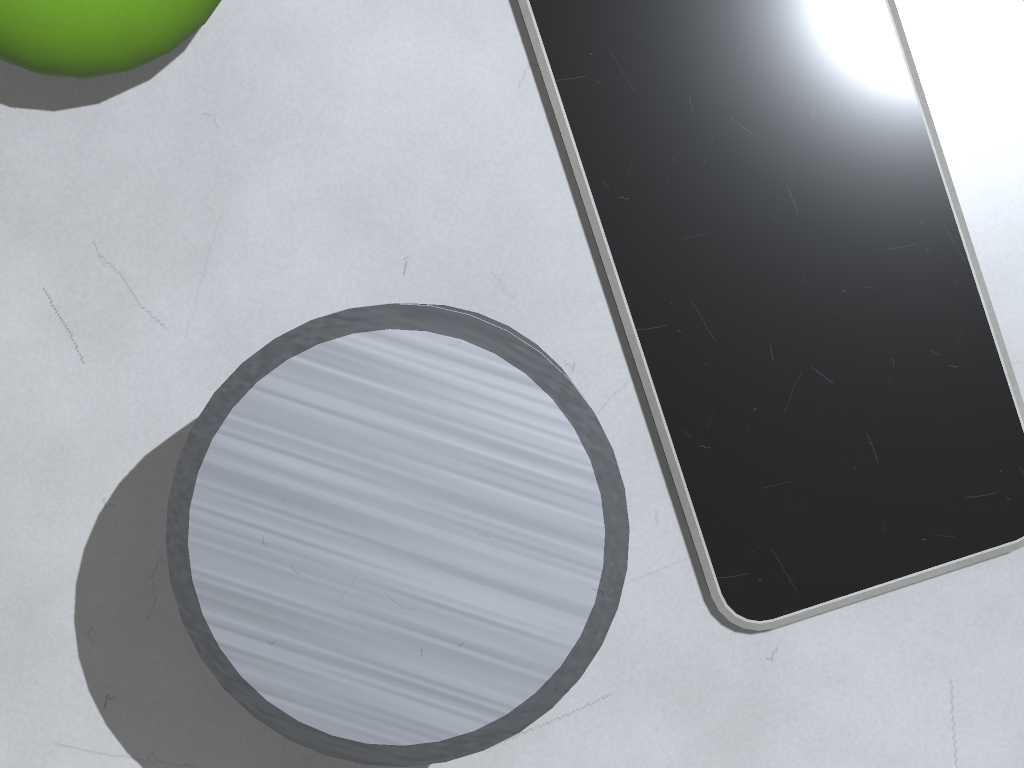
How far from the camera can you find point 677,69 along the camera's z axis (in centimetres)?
57.2

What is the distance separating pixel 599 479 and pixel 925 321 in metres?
0.123

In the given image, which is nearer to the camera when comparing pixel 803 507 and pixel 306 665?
pixel 306 665

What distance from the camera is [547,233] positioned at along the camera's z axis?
1.908 ft

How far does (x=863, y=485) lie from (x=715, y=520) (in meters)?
0.029

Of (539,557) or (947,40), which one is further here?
(947,40)

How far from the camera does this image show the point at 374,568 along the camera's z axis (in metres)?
0.473

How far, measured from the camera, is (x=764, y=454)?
1.884 ft

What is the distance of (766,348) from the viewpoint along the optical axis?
57.4 centimetres

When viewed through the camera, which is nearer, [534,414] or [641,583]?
[534,414]

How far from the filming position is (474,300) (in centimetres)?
58.2

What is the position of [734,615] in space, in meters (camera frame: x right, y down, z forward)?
(0.043, 0.045, 0.575)

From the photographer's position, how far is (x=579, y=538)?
0.473 metres

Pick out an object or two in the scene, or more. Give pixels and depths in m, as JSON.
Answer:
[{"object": "can", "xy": [398, 534], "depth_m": 0.473}]

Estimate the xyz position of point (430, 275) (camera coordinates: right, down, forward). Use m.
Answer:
(-0.016, -0.021, 0.582)

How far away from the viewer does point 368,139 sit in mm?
581

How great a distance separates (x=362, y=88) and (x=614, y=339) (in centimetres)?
6.9

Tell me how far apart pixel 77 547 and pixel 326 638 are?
0.405 feet
